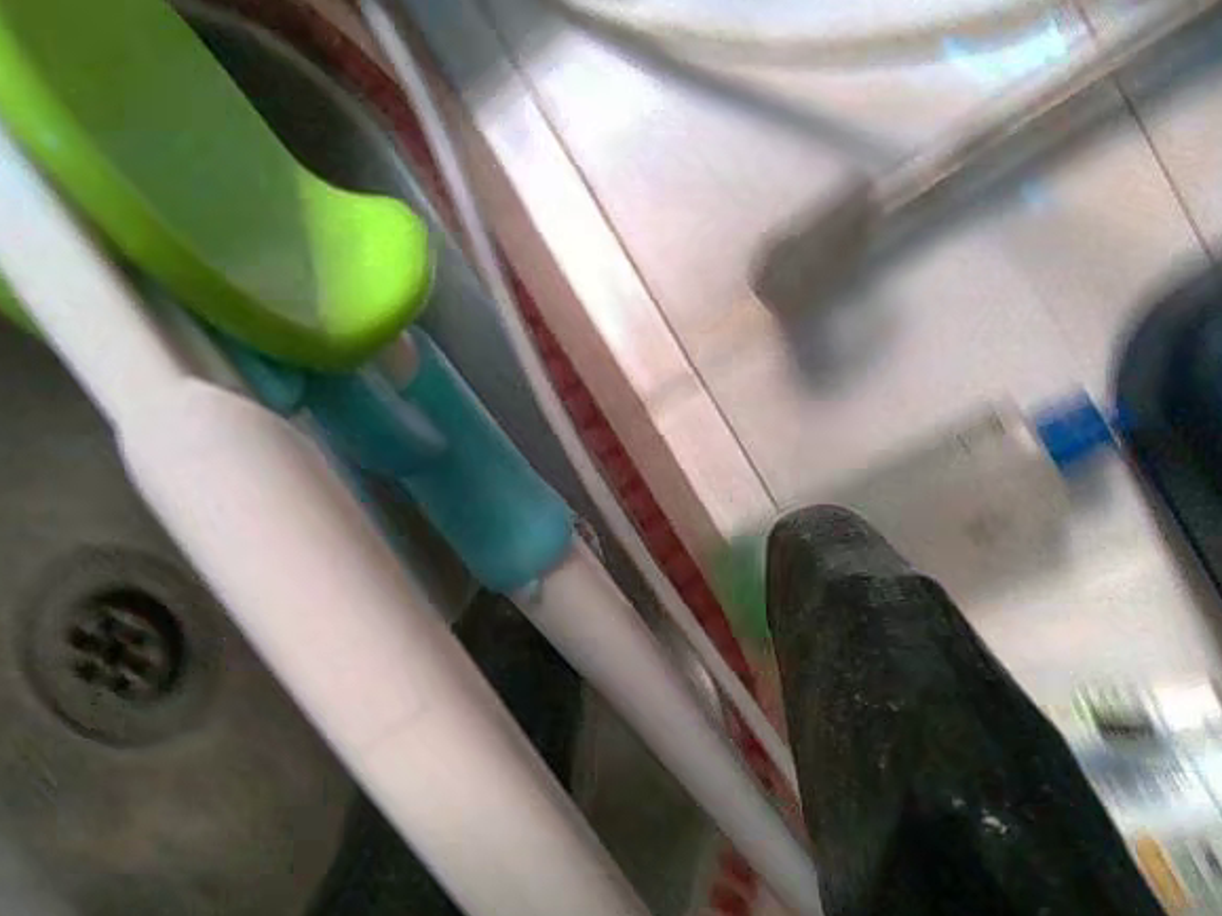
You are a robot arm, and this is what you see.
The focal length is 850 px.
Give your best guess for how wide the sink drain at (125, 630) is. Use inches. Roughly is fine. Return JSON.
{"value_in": 3}
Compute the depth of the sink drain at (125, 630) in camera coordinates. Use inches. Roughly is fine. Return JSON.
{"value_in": 14}
